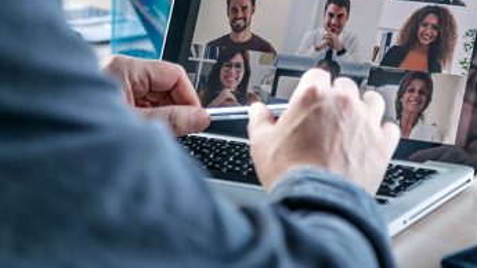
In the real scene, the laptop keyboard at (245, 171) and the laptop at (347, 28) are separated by nineteen centimetres, point to point.
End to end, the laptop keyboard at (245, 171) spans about twenty-five centimetres.
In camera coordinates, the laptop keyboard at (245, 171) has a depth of one hundred sixty centimetres.
